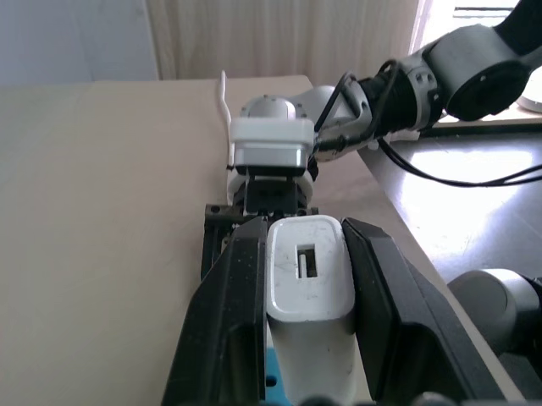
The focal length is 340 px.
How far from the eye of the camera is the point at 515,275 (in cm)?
37.2

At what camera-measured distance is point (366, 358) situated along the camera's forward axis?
0.074 meters

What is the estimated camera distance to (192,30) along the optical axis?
118.8 cm

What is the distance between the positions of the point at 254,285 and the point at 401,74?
0.888 ft

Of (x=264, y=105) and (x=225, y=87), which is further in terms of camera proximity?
(x=225, y=87)

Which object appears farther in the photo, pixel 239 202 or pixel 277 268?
pixel 239 202

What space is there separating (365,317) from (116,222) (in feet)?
0.895

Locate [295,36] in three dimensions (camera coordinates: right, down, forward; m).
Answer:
(0.093, -0.644, 1.273)

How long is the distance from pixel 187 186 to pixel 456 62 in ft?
0.879

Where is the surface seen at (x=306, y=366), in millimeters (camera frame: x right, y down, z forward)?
(9, 42, 86)

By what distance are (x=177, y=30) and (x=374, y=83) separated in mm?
1118

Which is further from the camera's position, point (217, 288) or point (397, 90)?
point (397, 90)

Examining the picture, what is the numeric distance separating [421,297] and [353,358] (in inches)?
1.38

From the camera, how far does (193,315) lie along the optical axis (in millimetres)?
63

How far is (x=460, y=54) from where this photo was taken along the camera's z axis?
10.72 inches

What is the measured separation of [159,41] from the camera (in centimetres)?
118.6

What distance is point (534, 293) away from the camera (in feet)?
1.167

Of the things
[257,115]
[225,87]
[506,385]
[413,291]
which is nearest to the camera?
[413,291]

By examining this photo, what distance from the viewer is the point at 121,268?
0.835ft

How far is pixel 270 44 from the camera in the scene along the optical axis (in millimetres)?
1271

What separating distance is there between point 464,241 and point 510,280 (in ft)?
3.216

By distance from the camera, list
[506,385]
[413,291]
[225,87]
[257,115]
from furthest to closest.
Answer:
[225,87] → [257,115] → [506,385] → [413,291]

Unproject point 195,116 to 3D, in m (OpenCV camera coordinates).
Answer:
(-0.108, -0.126, 0.477)
